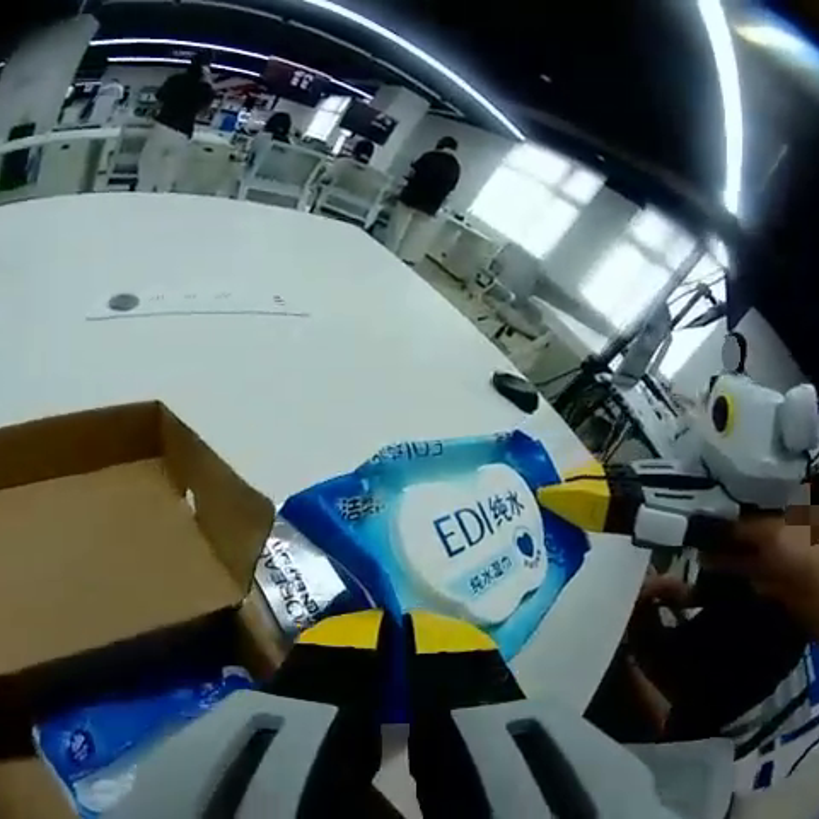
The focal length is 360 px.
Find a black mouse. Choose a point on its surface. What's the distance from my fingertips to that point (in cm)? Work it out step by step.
Where the fingertips would meet: at (392, 583), depth ≈ 12.4 cm
Black mouse: at (509, 384), depth ≈ 58.8 cm
Ahead = object depth − fingertip depth = 58.8 − 12.4 = 46.4 cm
Right of the fingertips ≈ 19.0 cm
Down from the fingertips ≈ -15.3 cm
Distance = √(ahead² + right² + down²) = √(46.4² + 19.0² + (-15.3)²) = 52.4 cm
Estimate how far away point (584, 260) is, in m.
3.520
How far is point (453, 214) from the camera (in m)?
3.887
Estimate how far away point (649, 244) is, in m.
2.961
